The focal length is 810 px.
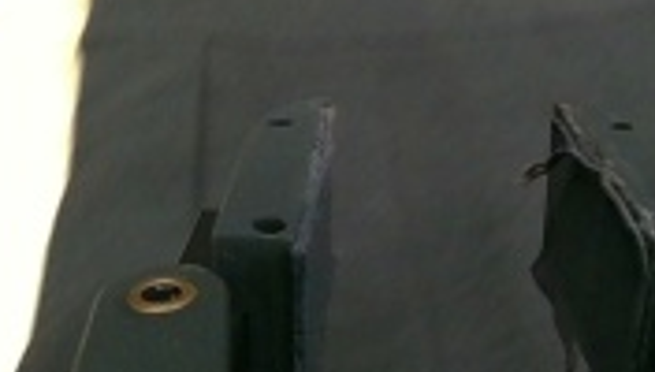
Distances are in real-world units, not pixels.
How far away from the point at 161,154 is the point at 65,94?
0.039 meters

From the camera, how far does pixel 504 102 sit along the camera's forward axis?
0.232m

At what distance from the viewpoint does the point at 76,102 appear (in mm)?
225

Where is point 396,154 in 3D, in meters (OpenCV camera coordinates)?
(0.019, -0.009, 0.219)

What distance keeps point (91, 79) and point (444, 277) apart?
110mm

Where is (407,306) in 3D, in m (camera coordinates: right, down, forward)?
(0.019, 0.029, 0.195)

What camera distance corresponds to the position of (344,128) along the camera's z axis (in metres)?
0.221

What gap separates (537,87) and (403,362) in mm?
96

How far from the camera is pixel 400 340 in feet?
0.626

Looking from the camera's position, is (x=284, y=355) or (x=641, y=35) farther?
(x=641, y=35)

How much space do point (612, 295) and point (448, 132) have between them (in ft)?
0.473

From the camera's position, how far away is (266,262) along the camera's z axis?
77 millimetres

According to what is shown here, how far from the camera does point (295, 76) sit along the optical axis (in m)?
0.231

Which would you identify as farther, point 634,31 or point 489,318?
point 634,31

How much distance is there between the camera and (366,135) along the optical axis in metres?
0.221

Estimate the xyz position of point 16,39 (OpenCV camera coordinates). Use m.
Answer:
(-0.089, -0.042, 0.235)

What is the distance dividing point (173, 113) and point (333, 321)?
71mm

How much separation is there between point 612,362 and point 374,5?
0.602ft

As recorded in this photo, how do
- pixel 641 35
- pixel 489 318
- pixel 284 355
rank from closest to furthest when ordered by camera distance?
pixel 284 355, pixel 489 318, pixel 641 35

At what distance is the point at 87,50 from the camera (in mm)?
231

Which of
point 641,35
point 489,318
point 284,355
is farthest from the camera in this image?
point 641,35

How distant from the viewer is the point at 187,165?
20.6 cm
